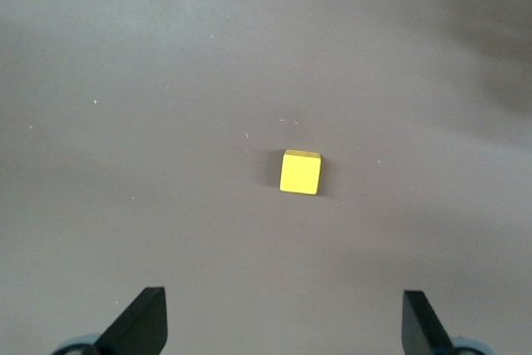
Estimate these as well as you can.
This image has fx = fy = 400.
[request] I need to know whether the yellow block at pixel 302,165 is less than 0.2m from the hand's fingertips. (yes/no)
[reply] No.
